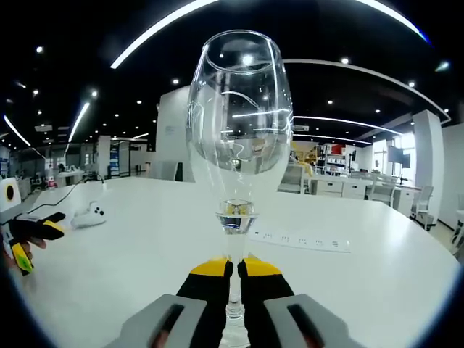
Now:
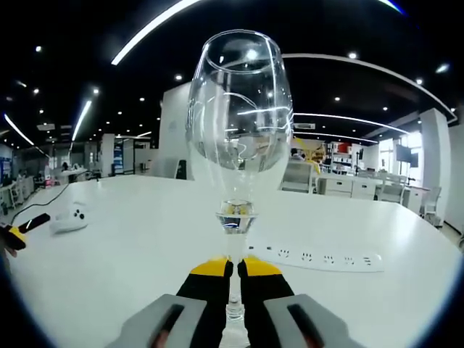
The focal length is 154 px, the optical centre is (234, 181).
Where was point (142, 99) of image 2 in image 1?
[139, 102]
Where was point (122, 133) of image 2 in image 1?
[118, 135]
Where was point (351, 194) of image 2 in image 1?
[341, 194]
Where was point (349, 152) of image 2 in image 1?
[342, 153]
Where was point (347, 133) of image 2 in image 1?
[341, 134]
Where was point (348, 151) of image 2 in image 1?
[342, 152]
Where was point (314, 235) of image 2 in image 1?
[294, 226]
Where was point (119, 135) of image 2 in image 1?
[115, 137]
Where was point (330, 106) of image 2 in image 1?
[323, 109]
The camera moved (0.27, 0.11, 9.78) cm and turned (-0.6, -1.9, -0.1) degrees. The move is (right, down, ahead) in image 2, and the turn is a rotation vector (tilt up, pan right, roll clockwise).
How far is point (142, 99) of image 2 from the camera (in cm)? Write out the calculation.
Match in image 1: (139, 102)
Lens distortion: too large to triangulate
Estimated depth ≈ 314.5 cm
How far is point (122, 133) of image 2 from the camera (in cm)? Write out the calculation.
Match in image 1: (118, 135)
Lens distortion: too large to triangulate
Estimated depth ≈ 419.7 cm
